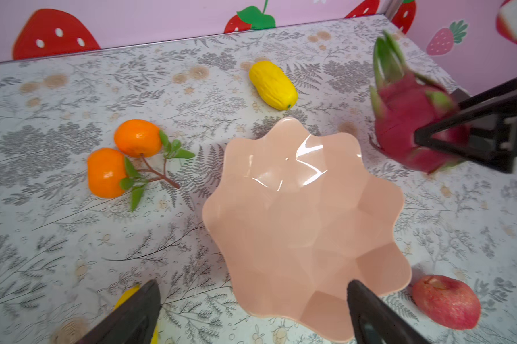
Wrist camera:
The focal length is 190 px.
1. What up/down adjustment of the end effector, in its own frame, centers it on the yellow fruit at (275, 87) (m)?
Up by 0.071 metres
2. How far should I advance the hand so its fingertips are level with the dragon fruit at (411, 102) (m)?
0.168 metres
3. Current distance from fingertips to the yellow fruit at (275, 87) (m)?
0.317 metres
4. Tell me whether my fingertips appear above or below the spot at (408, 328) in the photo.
Above
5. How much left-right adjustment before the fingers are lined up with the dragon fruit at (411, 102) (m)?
Right by 0.179 metres
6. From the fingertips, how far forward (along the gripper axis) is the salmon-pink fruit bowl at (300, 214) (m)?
0.168 metres
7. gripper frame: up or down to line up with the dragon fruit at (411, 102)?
Up
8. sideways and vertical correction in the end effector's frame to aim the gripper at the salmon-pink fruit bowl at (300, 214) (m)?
Right by 0.068 metres / down by 0.082 metres
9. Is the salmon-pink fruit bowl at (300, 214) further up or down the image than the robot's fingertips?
Up
